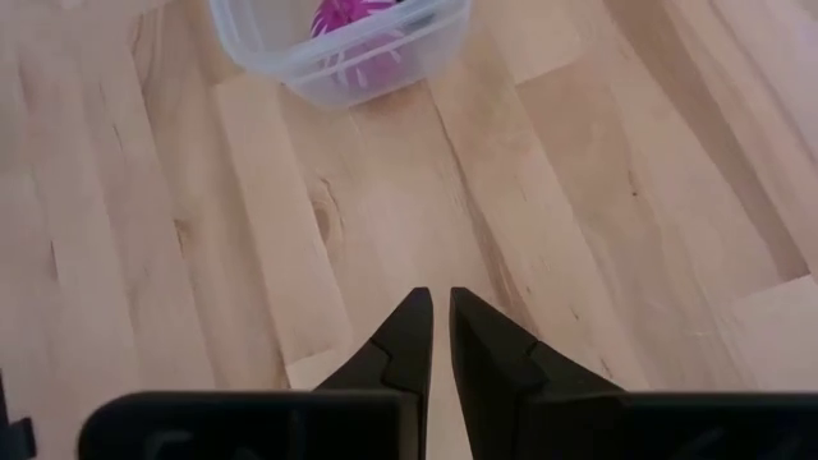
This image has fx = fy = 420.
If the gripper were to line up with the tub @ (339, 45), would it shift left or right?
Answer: Left.
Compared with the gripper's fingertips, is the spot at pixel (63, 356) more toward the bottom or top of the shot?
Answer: Bottom.
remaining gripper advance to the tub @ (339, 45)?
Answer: 9.6 cm.
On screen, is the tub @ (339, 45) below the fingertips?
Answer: No.
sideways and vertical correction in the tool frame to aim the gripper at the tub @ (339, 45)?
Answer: Left by 4.0 cm, up by 6.9 cm.
